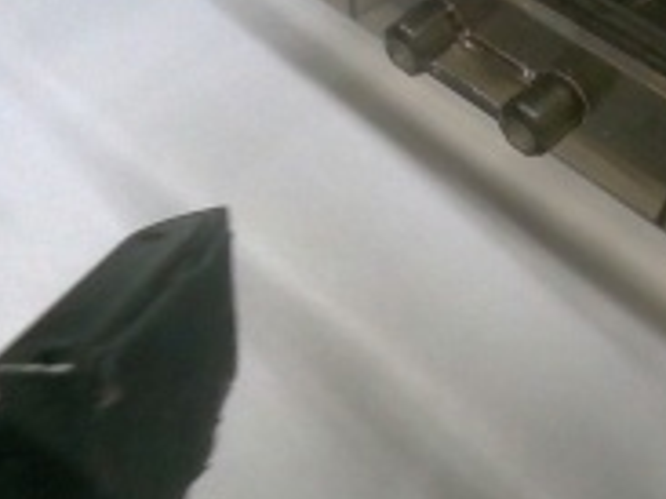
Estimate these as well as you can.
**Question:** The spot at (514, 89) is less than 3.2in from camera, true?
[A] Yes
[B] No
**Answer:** B

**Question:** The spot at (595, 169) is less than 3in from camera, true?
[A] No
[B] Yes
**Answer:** A

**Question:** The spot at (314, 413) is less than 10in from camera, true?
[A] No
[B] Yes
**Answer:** B

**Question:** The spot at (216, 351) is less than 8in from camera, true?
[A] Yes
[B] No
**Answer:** A

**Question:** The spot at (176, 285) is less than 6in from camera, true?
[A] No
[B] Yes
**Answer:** B

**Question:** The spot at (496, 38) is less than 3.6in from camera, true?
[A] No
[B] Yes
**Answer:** A

